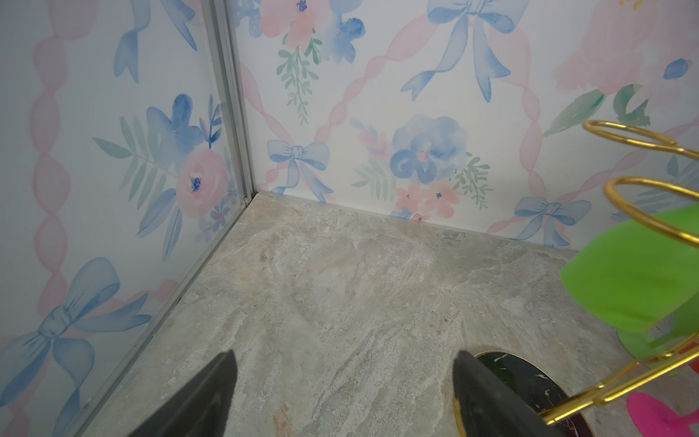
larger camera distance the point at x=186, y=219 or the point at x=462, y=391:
point at x=186, y=219
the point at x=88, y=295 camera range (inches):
11.3
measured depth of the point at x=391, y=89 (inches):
17.7
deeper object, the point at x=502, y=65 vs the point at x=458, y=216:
point at x=458, y=216
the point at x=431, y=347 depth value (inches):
14.2
